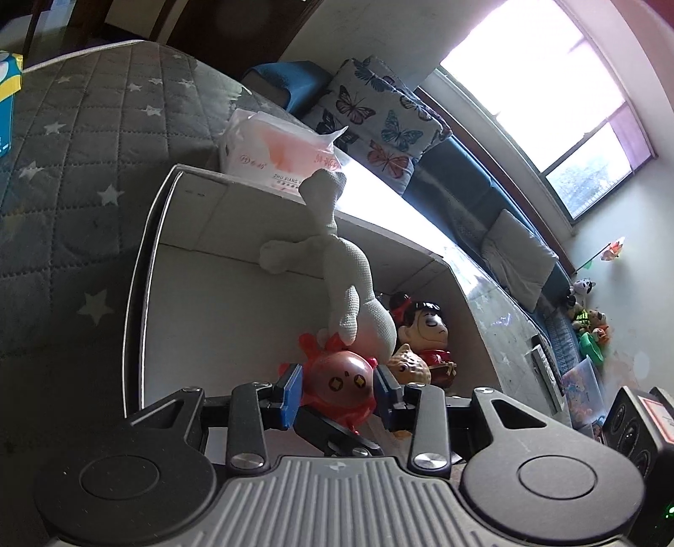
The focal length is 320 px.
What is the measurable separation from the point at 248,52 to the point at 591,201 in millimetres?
3252

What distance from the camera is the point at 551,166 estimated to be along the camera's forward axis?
2.215 m

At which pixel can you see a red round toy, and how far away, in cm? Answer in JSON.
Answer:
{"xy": [340, 380], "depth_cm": 14.4}

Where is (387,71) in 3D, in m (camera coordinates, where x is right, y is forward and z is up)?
(0.254, 1.326, 1.171)

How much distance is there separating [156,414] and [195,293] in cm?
12.9

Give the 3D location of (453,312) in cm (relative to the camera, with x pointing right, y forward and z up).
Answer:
(11.7, 30.7, -1.5)

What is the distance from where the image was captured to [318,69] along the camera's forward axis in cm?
129.5

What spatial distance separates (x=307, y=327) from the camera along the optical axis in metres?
0.239

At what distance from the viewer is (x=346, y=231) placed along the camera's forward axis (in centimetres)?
23.4

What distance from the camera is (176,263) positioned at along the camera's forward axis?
0.634 ft

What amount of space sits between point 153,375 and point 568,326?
2.494 m

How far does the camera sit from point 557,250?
89.95 inches

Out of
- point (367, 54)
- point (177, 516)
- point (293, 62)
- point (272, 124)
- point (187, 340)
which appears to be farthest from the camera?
point (367, 54)

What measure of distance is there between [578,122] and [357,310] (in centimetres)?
311.2

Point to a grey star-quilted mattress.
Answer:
[84, 147]

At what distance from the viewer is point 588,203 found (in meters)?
2.332

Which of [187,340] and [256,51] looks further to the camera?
[256,51]

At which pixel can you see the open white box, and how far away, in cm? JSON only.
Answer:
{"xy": [143, 269], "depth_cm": 11.2}

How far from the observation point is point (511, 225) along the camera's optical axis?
1.773 meters

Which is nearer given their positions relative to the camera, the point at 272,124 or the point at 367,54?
the point at 272,124
